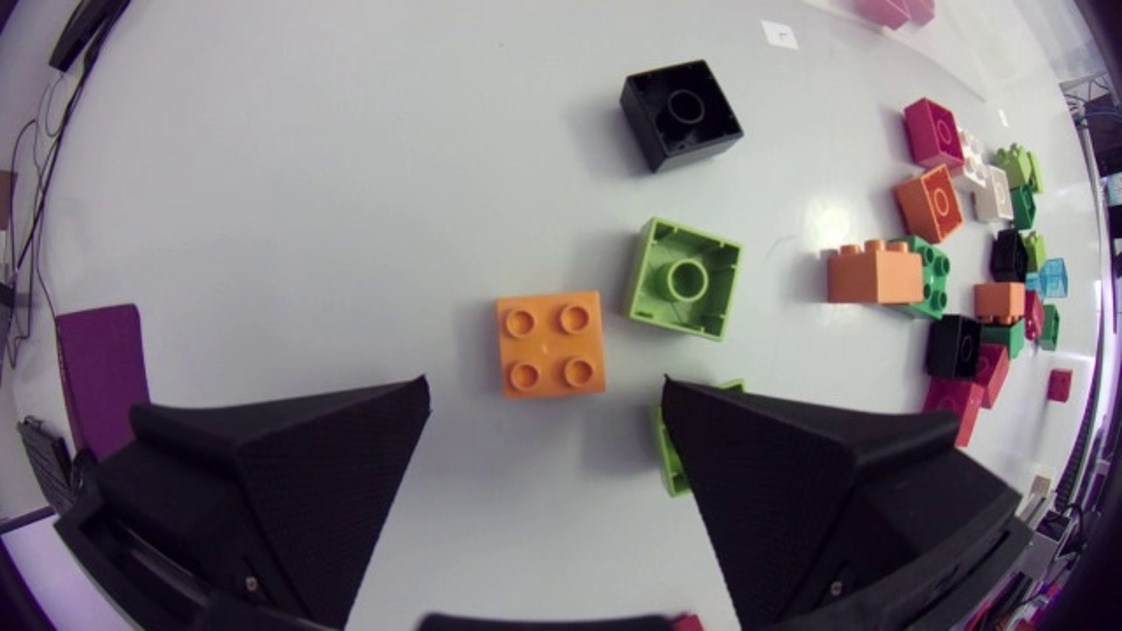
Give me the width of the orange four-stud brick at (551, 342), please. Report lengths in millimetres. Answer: 31 millimetres.
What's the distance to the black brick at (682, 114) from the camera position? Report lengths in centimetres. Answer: 12.4 centimetres.
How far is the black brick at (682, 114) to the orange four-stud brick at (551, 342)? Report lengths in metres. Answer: 0.090 metres.
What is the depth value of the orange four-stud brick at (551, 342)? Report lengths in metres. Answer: 0.117 metres.
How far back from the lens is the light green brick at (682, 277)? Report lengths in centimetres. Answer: 12.2 centimetres.
